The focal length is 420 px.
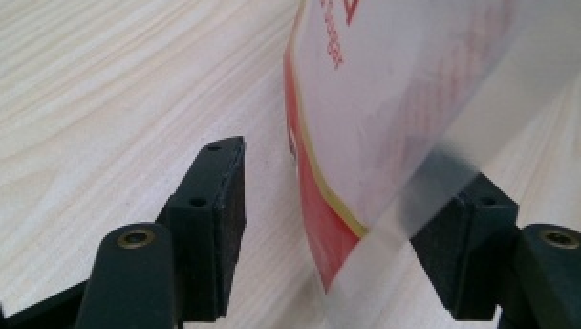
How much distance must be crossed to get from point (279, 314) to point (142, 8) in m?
0.171

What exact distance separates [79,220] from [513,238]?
143 millimetres

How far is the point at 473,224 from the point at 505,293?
1.5 centimetres

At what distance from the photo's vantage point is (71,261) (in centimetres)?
14.6

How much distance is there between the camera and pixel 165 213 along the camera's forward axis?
0.265 feet

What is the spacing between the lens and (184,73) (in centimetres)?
19.8

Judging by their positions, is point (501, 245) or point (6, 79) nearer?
point (501, 245)

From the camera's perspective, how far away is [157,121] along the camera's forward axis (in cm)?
18.2

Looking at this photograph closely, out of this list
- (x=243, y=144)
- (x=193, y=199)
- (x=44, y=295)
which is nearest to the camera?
(x=193, y=199)

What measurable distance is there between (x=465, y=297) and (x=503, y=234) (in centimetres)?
1.5

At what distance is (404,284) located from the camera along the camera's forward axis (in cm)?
15.4

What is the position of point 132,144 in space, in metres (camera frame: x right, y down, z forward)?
(-0.066, -0.008, 0.174)

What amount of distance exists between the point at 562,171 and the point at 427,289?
9.6cm

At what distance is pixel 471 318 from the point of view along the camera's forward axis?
8.5 cm

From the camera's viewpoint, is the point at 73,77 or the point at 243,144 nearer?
the point at 243,144

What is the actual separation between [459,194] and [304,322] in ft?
0.270

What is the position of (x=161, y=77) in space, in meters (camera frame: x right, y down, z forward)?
(-0.060, -0.041, 0.195)

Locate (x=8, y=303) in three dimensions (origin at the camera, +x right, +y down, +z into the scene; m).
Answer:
(-0.093, 0.046, 0.136)

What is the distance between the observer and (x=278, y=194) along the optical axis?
169 mm

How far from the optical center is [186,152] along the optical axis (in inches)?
6.88

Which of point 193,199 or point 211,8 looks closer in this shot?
point 193,199

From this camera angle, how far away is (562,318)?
0.184 feet

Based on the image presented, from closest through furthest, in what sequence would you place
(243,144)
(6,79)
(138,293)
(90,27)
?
(138,293) < (243,144) < (6,79) < (90,27)
